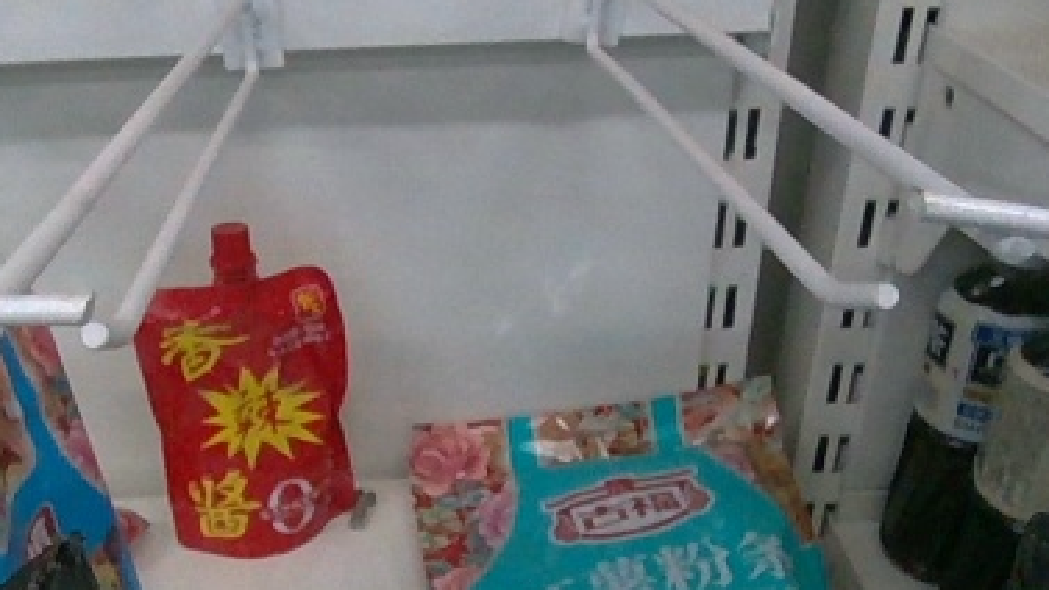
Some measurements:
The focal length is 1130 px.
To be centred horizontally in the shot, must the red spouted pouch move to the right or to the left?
Right

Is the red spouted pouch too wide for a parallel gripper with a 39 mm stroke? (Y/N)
Y

